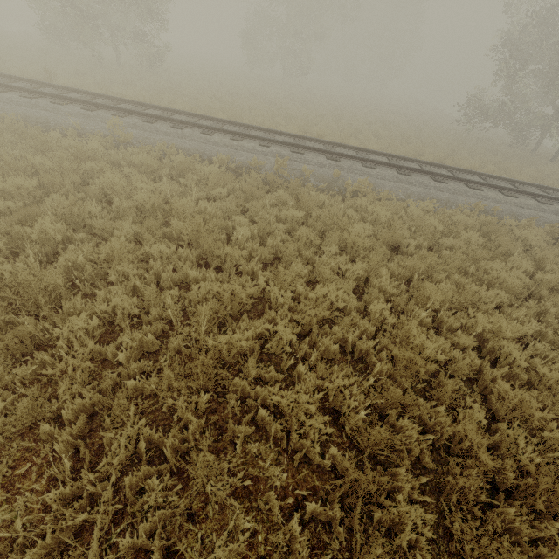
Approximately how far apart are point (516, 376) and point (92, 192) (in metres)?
8.99

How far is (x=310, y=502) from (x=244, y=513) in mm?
678

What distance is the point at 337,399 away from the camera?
142 inches

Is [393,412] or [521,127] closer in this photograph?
[393,412]

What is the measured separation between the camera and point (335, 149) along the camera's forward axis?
11531 mm

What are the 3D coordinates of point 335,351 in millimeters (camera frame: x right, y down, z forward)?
(844, 1080, 4188)

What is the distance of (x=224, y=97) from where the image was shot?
18094mm

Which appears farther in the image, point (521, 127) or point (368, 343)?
point (521, 127)

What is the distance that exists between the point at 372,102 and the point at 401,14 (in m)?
15.3

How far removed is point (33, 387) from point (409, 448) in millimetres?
4518

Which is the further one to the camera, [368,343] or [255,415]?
[368,343]

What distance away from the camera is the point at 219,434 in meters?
3.25

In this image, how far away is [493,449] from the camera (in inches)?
132

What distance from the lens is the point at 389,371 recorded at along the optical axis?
4.05 metres

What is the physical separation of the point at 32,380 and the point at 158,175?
6.24m

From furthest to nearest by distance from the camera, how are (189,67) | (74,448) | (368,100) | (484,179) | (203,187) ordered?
1. (368,100)
2. (189,67)
3. (484,179)
4. (203,187)
5. (74,448)

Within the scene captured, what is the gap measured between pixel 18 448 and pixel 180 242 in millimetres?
3613

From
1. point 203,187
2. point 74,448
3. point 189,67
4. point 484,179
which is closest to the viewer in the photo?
point 74,448

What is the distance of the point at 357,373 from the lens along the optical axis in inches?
166

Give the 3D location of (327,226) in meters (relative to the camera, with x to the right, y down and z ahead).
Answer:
(1.19, -1.32, 7.00)

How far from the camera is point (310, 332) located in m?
4.68

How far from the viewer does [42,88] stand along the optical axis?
1142 cm
